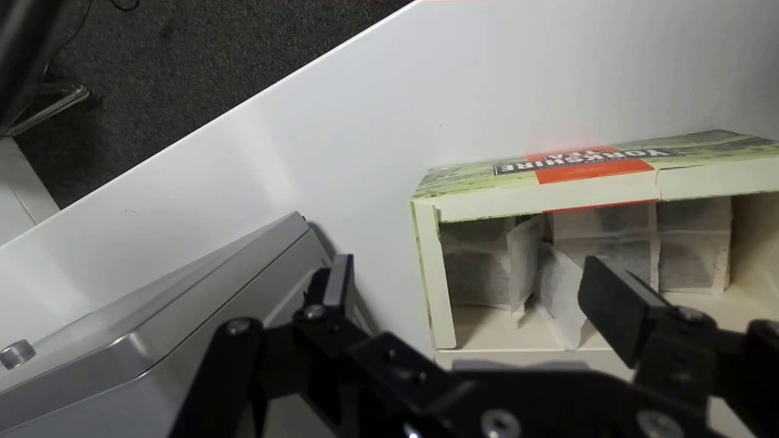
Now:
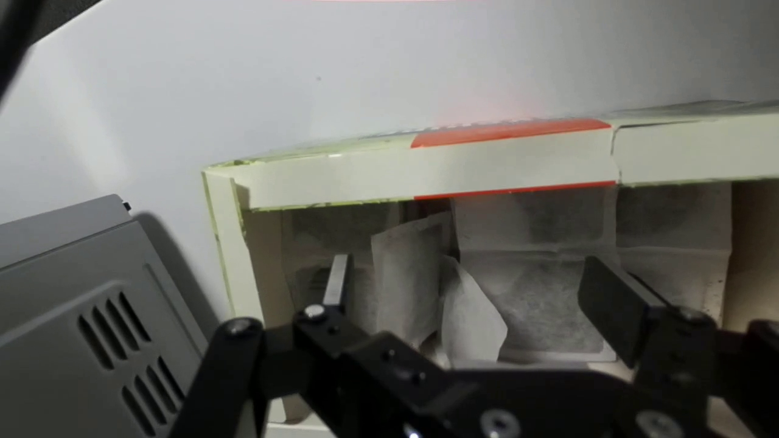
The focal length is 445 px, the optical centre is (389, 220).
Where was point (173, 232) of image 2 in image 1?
[334, 235]
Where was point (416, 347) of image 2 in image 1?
[522, 303]
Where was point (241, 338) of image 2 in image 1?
on the gripper
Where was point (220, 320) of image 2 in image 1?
[366, 295]
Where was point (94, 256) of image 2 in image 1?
[300, 254]
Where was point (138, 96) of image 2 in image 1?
[314, 143]
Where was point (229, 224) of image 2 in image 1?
[428, 231]
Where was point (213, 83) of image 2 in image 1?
[368, 132]
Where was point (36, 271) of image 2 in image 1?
[281, 265]
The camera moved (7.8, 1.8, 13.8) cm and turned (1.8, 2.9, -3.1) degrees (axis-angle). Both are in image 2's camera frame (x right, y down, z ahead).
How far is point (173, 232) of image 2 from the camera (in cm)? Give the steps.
Same point in image 1: (334, 235)
Lens distortion: small
Corrected for the turn = (334, 235) rotated by (-1.8, -2.9, 3.1) degrees = (310, 246)
Shift in x = 310 - 173 = 137 px
Pixels from centre = 310 - 389 = -79 px
Depth = (focal length * move right - pixels from centre * move ahead) / shift = (445 * 7.8 - (-79) * 13.8) / 137 = (3471 - (-1090.2)) / 137 = 4561.2 / 137 = 33.3 cm
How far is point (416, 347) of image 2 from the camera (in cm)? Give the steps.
Same point in image 1: (522, 303)
Lens distortion: small
Corrected for the turn = (522, 303) rotated by (-1.8, -2.9, 3.1) degrees = (494, 323)
Shift in x = 494 - 416 = 78 px
Pixels from centre = 494 - 389 = 105 px
Depth = (focal length * move right - pixels from centre * move ahead) / shift = (445 * 7.8 - 105 * 13.8) / 78 = (3471 - 1449) / 78 = 2022 / 78 = 25.9 cm
